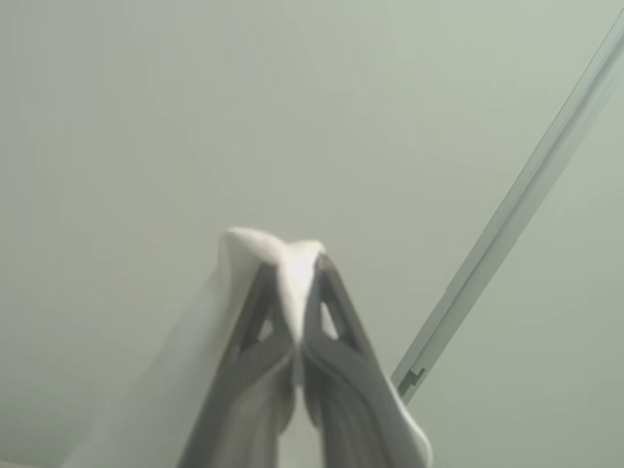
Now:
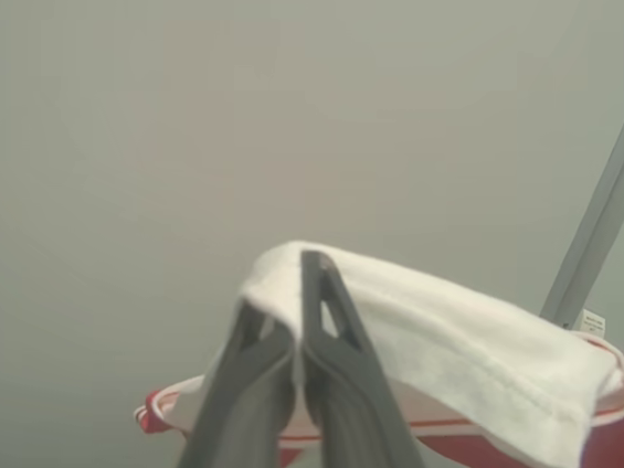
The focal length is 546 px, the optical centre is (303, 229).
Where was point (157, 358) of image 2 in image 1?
[91, 356]
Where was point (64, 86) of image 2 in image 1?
[65, 119]
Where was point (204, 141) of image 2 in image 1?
[169, 182]
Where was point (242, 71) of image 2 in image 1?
[209, 133]
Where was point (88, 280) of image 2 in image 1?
[48, 279]
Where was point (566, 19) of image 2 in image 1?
[462, 138]
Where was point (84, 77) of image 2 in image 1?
[83, 115]
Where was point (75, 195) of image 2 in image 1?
[53, 207]
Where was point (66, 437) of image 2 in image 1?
out of view
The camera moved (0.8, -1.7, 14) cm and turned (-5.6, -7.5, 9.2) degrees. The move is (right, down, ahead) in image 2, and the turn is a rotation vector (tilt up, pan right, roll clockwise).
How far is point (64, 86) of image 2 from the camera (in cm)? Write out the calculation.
Same point in image 1: (65, 119)
Lens distortion: small
Corrected for the turn = (65, 119) rotated by (5.6, 7.5, -9.2) degrees = (124, 102)
Parallax in x = 124 - 64 = 60 px
Pixels from centre = 124 - 303 = -179 px
Depth = (focal length · move right - pixels from centre · move ahead) / parallax = (546 · 0.8 - (-179) · 14) / 60 = (436.8 - (-2506)) / 60 = 2942.8 / 60 = 49.0 cm
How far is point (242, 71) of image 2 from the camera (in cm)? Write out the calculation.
Same point in image 1: (209, 133)
Lens distortion: small
Corrected for the turn = (209, 133) rotated by (5.6, 7.5, -9.2) degrees = (261, 90)
Parallax in x = 261 - 242 = 19 px
Pixels from centre = 261 - 303 = -42 px
Depth = (focal length · move right - pixels from centre · move ahead) / parallax = (546 · 0.8 - (-42) · 14) / 19 = (436.8 - (-588)) / 19 = 1024.8 / 19 = 53.9 cm
